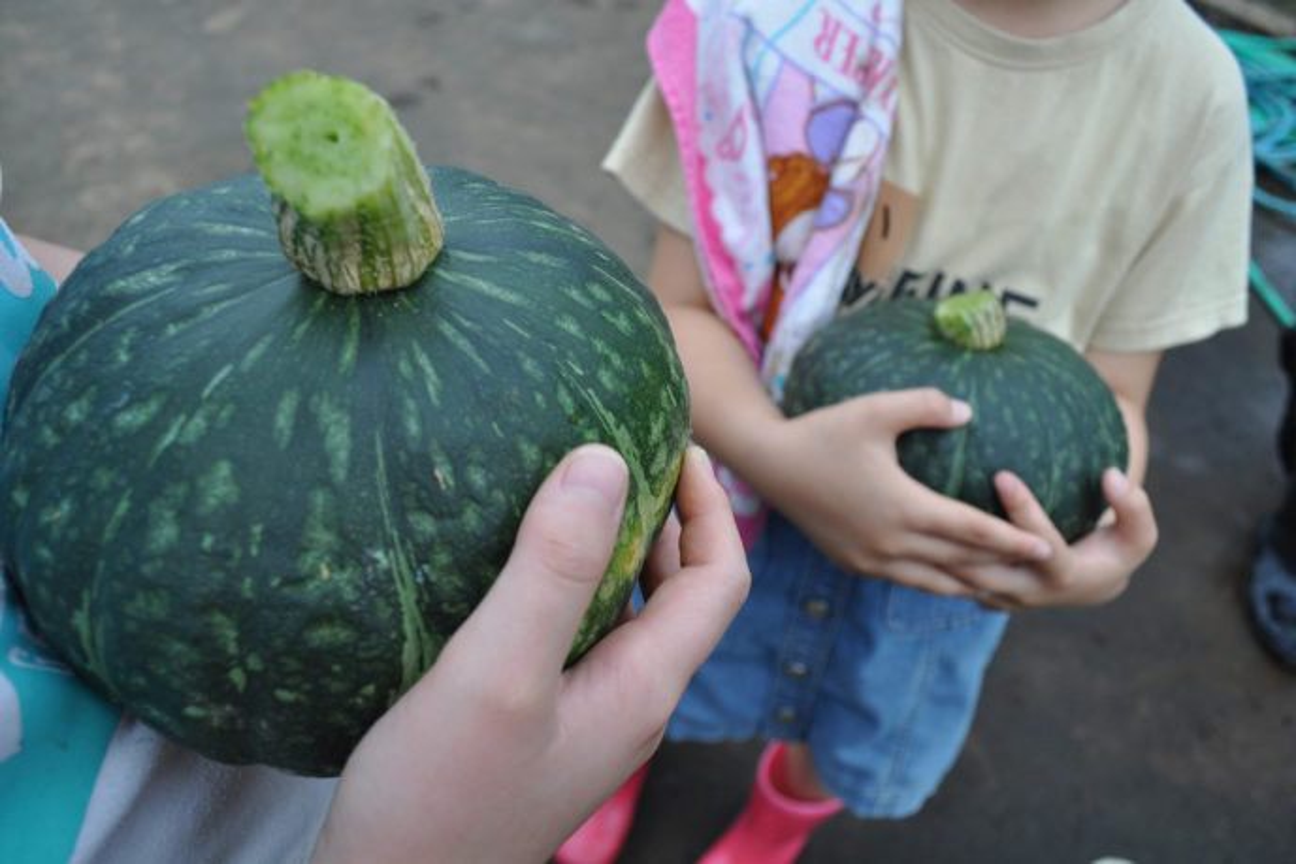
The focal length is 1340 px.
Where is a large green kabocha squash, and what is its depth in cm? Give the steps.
Position in the image: (999, 386)
Edge pixels: (822, 330), (1123, 465)
Apparent size = √((1123 − 822)² + (465 − 330)²) = 330 px
Physical size ≈ 14.5 cm
Depth = focal length × physical size / apparent size = 1340 × 14.5 / 330 = 58.9 cm
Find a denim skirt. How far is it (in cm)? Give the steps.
Position in the image: (844, 676)
Edge pixels: (724, 639), (972, 714)
Apparent size = √((972 − 724)² + (714 − 639)²) = 259 px
Physical size ≈ 14.0 cm
Depth = focal length × physical size / apparent size = 1340 × 14.0 / 259 = 72.4 cm
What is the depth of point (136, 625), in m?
0.373
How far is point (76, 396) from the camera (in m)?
0.382
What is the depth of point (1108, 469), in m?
0.590
